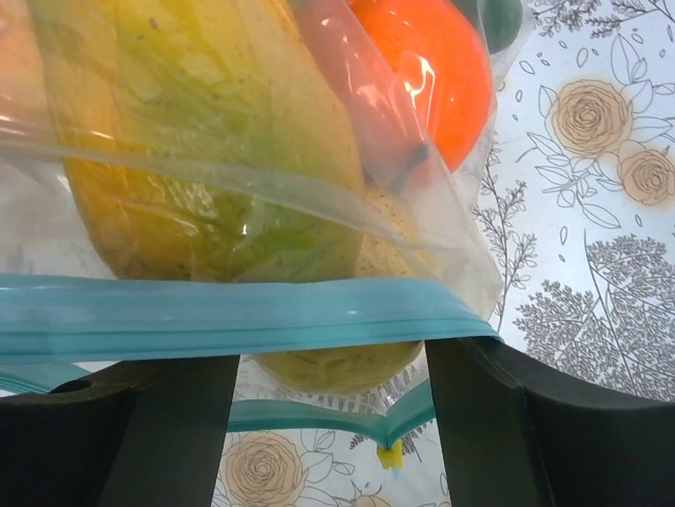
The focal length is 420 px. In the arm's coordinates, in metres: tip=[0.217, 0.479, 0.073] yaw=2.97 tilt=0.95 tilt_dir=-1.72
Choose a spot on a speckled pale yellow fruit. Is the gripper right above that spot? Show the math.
Speckled pale yellow fruit: at (345, 370)
Where the gripper would land: (334, 311)
Gap right in the image ~ 0.005 m
Gap up in the image ~ -0.017 m
Image right, in the arm's axes = (cos(yaw), sin(yaw)) = (cos(2.97), sin(2.97)) = (-0.985, 0.171)
Image up, in the arm's axes = (-sin(yaw), cos(yaw)) = (-0.171, -0.985)
Move = gap right * image right + gap up * image up = 0.005 * (-0.985, 0.171) + (-0.017) * (-0.171, -0.985) = (-0.002, 0.018) m
New position = tip + move = (0.217, 0.479) + (-0.002, 0.018) = (0.215, 0.497) m
Length of the move = sqrt((-0.002)**2 + 0.018**2) = 0.018 m
Lined up (within 0.02 m)? 0.018 < 0.02, so yes
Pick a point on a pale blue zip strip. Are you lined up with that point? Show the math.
Pale blue zip strip: at (61, 319)
Where the gripper would land: (334, 311)
Gap right in the image ~ -0.052 m
Gap up in the image ~ 0.002 m
Image right, in the arm's axes = (cos(yaw), sin(yaw)) = (cos(2.97), sin(2.97)) = (-0.985, 0.171)
Image up, in the arm's axes = (-sin(yaw), cos(yaw)) = (-0.171, -0.985)
Move = gap right * image right + gap up * image up = -0.052 * (-0.985, 0.171) + 0.002 * (-0.171, -0.985) = (0.051, -0.011) m
New position = tip + move = (0.217, 0.479) + (0.051, -0.011) = (0.268, 0.468) m
Length of the move = sqrt(0.051**2 + (-0.011)**2) = 0.052 m
Lined up (within 0.02 m)? 0.052 >= 0.02, so no
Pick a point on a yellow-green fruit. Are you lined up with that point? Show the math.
Yellow-green fruit: at (209, 105)
Where the gripper would land: (334, 311)
Gap right in the image ~ -0.030 m
Gap up in the image ~ 0.057 m
Image right, in the arm's axes = (cos(yaw), sin(yaw)) = (cos(2.97), sin(2.97)) = (-0.985, 0.171)
Image up, in the arm's axes = (-sin(yaw), cos(yaw)) = (-0.171, -0.985)
Move = gap right * image right + gap up * image up = -0.030 * (-0.985, 0.171) + 0.057 * (-0.171, -0.985) = (0.020, -0.061) m
New position = tip + move = (0.217, 0.479) + (0.020, -0.061) = (0.237, 0.418) m
Length of the move = sqrt(0.020**2 + (-0.061)**2) = 0.064 m
Lined up (within 0.02 m)? 0.064 >= 0.02, so no
